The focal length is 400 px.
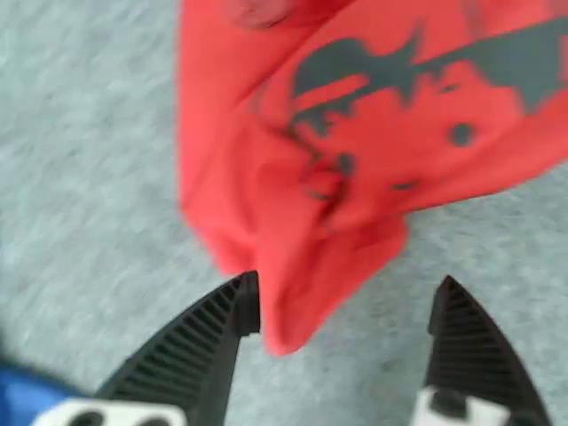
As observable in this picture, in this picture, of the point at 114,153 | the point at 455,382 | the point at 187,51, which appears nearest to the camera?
the point at 455,382

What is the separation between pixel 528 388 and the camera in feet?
0.26

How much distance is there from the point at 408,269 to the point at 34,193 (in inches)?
8.84

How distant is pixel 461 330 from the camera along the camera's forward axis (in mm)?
99

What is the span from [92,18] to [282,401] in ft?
0.81

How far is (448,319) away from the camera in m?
0.10

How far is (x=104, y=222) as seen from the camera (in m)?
0.24

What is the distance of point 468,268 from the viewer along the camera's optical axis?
22.8 cm

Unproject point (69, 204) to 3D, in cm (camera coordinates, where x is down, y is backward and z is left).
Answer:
(-0.5, -23.8, 12.6)

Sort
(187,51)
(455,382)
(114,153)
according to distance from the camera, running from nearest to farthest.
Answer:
(455,382) < (187,51) < (114,153)

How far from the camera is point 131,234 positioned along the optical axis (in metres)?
0.24

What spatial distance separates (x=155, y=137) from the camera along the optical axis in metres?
0.23

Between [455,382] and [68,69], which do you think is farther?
[68,69]

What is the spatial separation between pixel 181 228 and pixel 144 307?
54 millimetres

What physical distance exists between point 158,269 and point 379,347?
0.456 feet

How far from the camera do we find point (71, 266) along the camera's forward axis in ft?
0.80

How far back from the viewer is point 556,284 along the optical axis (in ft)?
0.74

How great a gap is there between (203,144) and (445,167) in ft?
0.45

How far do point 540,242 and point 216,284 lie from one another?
185 mm

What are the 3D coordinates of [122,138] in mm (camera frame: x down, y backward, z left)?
(-43, -232, 92)

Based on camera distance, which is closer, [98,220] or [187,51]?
[187,51]

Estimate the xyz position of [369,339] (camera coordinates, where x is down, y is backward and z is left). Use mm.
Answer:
(74, -237, -51)
